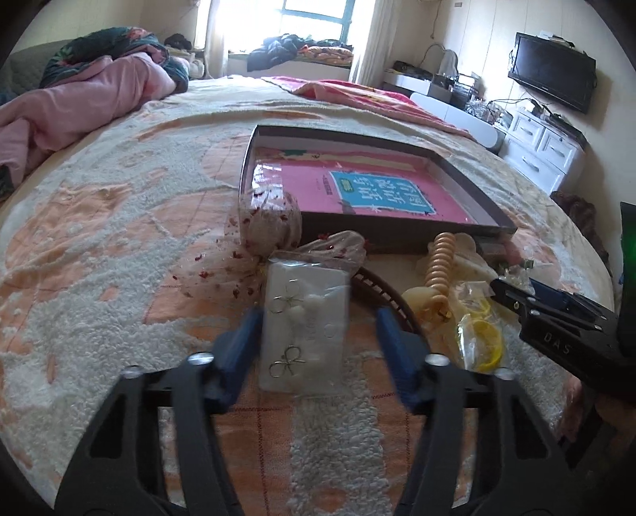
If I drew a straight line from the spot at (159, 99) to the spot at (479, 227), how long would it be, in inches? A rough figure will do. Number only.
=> 42
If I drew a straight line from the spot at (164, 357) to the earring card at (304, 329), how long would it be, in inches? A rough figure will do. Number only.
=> 3
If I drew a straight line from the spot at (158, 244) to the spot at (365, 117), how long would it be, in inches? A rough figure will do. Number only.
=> 24
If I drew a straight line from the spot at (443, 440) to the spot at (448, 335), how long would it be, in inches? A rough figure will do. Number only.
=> 4
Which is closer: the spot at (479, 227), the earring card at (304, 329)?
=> earring card at (304, 329)
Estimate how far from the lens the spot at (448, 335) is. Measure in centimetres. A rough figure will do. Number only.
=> 13
